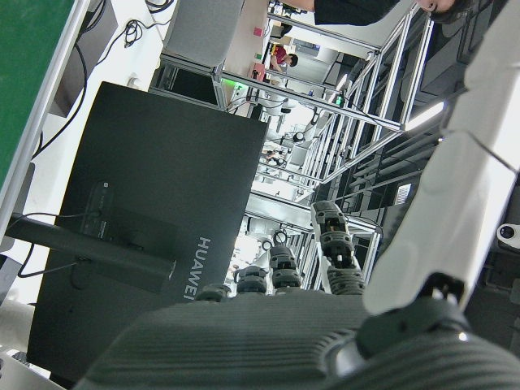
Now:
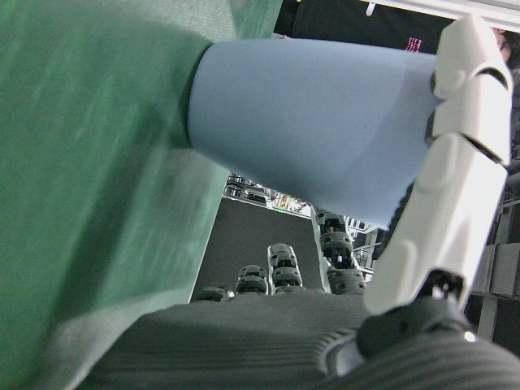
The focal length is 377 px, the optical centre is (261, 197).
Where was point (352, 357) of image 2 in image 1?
moved
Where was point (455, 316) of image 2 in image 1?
on the gripper
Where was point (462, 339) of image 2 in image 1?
on the gripper
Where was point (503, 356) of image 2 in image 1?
on the gripper
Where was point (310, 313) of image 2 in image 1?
on the gripper
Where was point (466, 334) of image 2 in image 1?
on the gripper
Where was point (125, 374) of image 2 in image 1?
on the gripper
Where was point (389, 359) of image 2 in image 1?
on the gripper
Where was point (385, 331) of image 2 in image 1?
on the gripper
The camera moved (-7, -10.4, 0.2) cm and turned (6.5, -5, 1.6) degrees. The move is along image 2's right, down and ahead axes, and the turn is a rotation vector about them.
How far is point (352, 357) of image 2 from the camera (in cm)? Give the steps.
Match in image 1: it moved, so can't triangulate
Estimated depth ≈ 7.7 cm
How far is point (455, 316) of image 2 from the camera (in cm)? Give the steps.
Match in image 1: it moves with the camera, so can't triangulate
Estimated depth ≈ 6.8 cm
